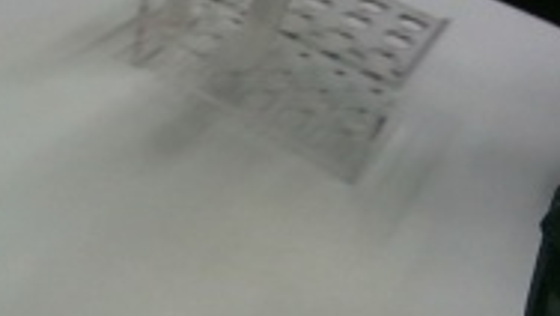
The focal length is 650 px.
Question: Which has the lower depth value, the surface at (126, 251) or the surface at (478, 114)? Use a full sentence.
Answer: Of the surface at (126, 251) and the surface at (478, 114), the one in front from the camera's view is the surface at (126, 251).

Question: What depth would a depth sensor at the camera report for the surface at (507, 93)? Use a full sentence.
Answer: From the viewpoint of this photo, the surface at (507, 93) is 48.3 cm away.

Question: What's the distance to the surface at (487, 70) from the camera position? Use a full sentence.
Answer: The range from the camera to the surface at (487, 70) is 50.1 cm.

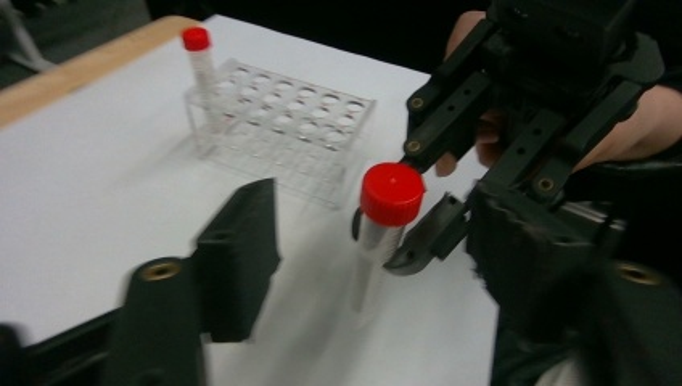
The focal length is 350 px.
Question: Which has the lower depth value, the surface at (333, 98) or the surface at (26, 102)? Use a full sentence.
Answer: Of the surface at (333, 98) and the surface at (26, 102), the one in front from the camera's view is the surface at (333, 98).

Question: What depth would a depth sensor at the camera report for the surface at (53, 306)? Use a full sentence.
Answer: From the viewpoint of this photo, the surface at (53, 306) is 24.2 cm away.

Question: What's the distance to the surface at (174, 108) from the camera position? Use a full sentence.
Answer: The range from the camera to the surface at (174, 108) is 40.4 cm.

